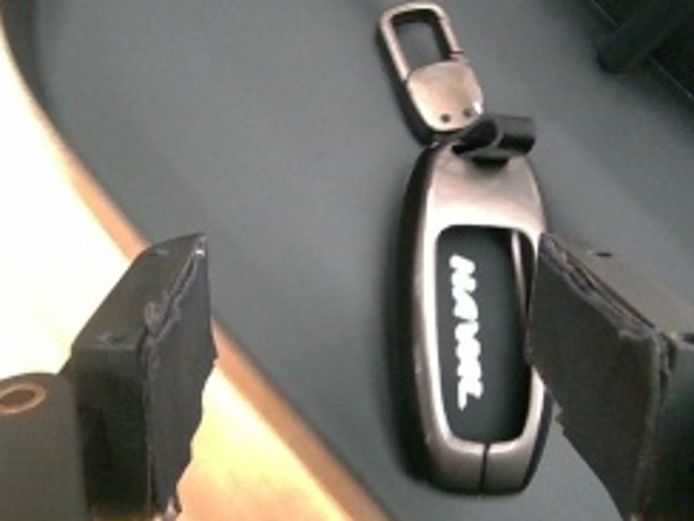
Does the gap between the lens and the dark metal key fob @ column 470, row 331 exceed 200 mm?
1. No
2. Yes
1
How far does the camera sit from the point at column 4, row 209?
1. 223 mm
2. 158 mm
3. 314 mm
2
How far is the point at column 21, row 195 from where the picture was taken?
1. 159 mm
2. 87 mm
1
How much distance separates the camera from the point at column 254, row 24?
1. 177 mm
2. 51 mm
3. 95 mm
1
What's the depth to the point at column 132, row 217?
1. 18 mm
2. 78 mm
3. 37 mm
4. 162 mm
4
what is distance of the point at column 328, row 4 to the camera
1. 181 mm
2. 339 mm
1
